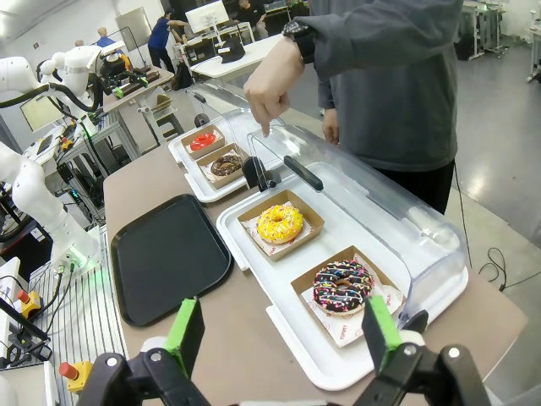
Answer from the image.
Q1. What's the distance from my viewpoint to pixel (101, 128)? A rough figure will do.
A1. 6 ft

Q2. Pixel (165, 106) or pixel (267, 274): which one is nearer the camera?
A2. pixel (267, 274)

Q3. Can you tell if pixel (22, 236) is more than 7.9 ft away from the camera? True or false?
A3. false

